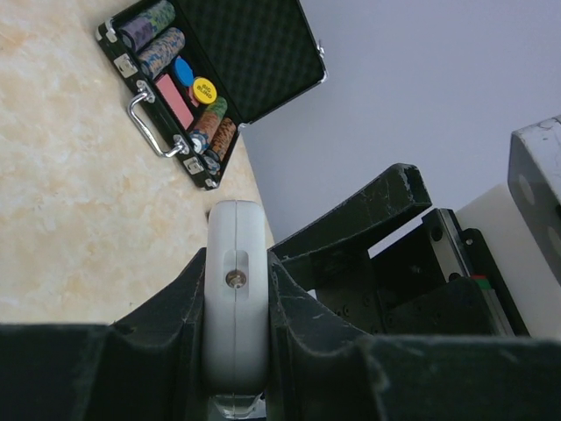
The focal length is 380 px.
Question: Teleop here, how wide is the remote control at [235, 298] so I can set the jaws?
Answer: 16mm

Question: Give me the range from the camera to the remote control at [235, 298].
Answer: 96mm

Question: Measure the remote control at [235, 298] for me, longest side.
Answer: 51mm

